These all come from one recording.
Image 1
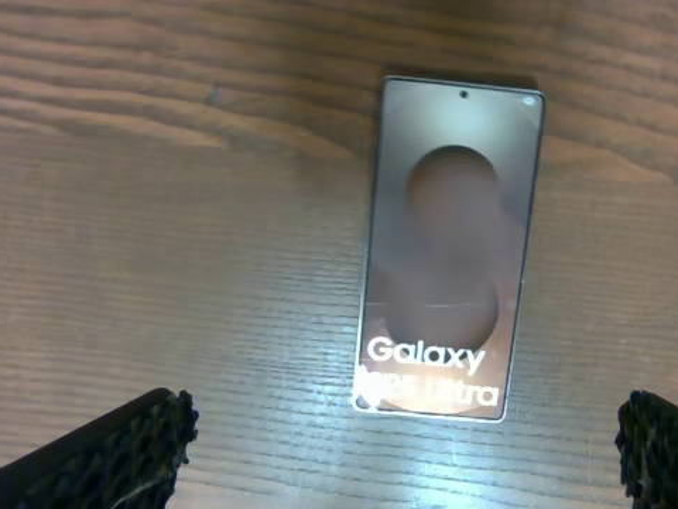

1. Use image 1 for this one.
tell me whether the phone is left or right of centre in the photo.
right
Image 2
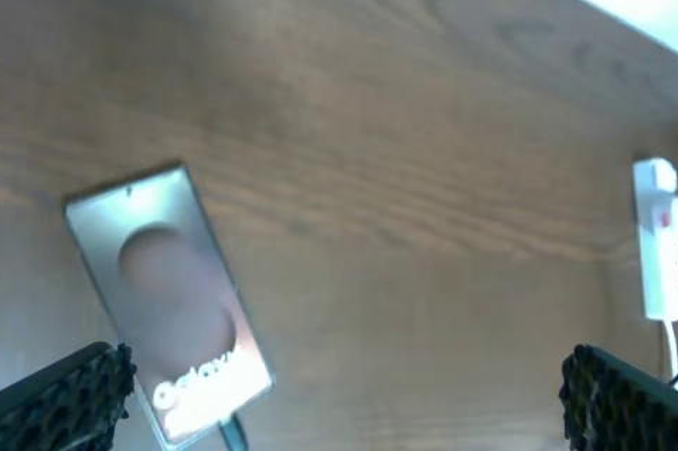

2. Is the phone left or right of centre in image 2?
left
